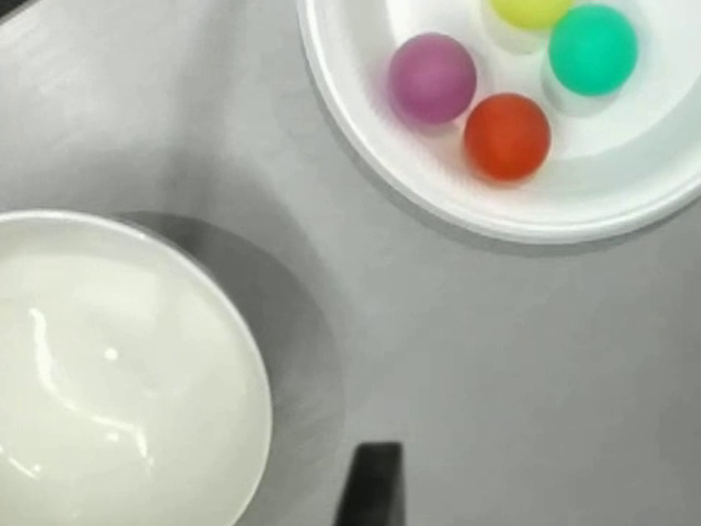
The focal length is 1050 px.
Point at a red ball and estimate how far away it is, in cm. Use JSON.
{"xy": [505, 138], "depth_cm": 45.5}
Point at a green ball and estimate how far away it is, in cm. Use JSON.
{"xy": [595, 50], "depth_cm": 44.8}
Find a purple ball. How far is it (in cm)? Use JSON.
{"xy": [432, 79], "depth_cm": 44.6}
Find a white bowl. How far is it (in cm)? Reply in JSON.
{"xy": [60, 397], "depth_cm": 51.2}
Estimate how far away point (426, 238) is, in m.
0.510
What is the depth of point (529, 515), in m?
0.565
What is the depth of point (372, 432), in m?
0.544
